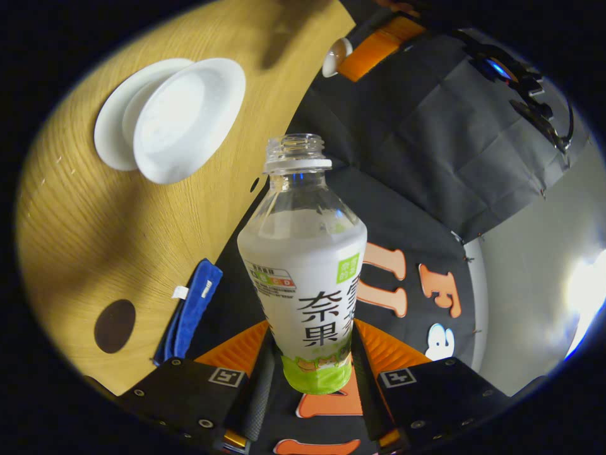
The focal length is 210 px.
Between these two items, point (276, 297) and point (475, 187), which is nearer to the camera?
point (276, 297)

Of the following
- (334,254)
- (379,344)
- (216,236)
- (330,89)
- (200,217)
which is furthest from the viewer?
(330,89)

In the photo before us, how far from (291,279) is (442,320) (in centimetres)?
90.5

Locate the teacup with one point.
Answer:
(187, 121)

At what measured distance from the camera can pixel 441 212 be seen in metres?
0.985

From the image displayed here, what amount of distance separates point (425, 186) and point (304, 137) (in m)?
1.047

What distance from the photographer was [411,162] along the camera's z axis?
0.825m

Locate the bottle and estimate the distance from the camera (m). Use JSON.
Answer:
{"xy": [304, 265], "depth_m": 0.067}

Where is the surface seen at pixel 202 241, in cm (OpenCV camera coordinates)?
(-20.3, 3.1, 37.5)

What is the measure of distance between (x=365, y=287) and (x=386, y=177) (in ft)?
2.016

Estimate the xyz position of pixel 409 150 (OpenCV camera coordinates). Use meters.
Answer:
(0.490, -0.415, 0.791)

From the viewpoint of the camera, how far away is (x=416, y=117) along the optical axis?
70.3 cm

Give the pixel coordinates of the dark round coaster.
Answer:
[113, 327]

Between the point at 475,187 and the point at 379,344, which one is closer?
the point at 379,344

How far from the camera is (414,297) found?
24.41 inches

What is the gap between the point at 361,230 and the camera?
7.7 cm

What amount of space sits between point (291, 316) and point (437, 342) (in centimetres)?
84.2

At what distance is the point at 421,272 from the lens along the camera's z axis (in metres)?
0.712

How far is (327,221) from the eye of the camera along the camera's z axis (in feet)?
0.244

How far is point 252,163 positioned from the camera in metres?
0.458
